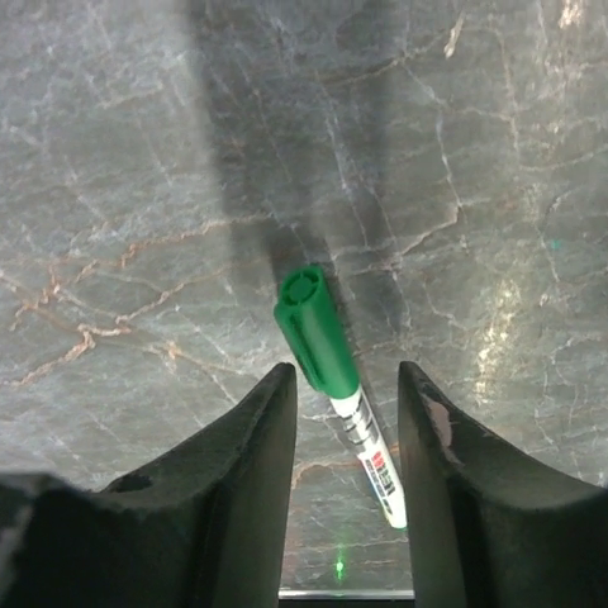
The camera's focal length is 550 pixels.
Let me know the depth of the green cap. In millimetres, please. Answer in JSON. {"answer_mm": 129}
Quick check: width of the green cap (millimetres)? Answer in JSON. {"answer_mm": 14}
